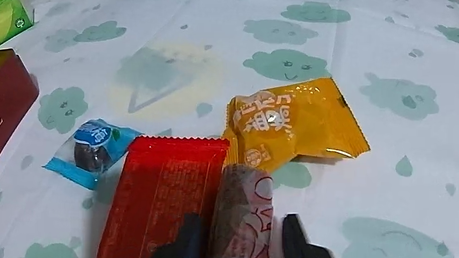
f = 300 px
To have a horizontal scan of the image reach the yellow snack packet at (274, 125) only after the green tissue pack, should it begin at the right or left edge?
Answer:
left
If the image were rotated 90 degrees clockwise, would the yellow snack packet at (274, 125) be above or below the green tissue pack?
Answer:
below
